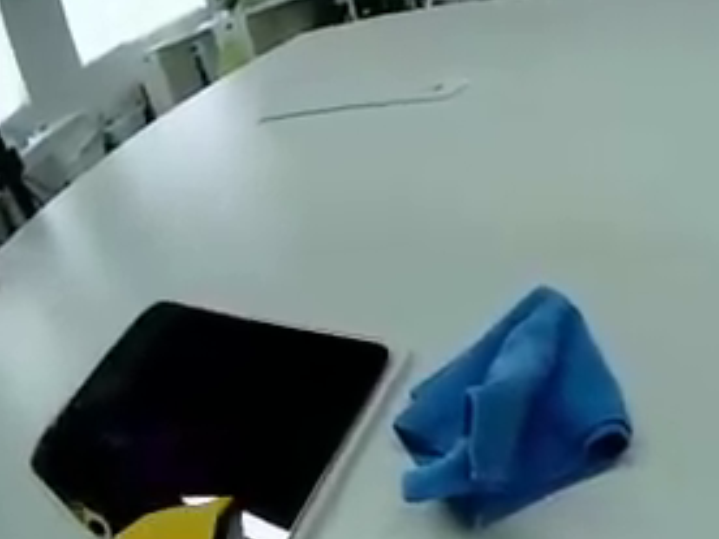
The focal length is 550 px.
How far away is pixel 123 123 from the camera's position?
4.596 metres

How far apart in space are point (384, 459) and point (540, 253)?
14.4 centimetres

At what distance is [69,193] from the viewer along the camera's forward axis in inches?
33.73

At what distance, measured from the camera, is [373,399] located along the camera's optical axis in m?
0.243

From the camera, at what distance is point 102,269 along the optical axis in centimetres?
50.6

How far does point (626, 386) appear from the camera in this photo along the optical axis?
197 millimetres

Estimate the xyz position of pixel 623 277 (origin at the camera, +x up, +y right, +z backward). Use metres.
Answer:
(-0.004, 0.129, -0.247)

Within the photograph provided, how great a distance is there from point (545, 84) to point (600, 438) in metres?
0.421

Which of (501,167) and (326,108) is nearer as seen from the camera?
(501,167)

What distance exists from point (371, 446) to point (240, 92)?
844 millimetres

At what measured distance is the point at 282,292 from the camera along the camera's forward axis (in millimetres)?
345

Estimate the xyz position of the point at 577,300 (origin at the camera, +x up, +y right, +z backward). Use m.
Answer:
(-0.015, 0.103, -0.247)

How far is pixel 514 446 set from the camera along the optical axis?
0.169 meters

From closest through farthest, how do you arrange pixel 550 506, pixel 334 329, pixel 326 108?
pixel 550 506
pixel 334 329
pixel 326 108

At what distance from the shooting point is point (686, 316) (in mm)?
211

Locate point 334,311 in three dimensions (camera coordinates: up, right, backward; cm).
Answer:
(-2.3, -1.4, -31.0)

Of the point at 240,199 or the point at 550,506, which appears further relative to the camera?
the point at 240,199

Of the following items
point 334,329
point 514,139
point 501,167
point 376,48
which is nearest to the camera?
point 334,329

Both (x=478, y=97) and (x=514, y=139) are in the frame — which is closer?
(x=514, y=139)

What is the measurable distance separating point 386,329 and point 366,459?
80 mm

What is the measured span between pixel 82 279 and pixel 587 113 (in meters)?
0.502

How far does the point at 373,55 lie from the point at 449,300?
2.152 ft

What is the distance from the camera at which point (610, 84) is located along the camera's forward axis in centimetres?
45.6
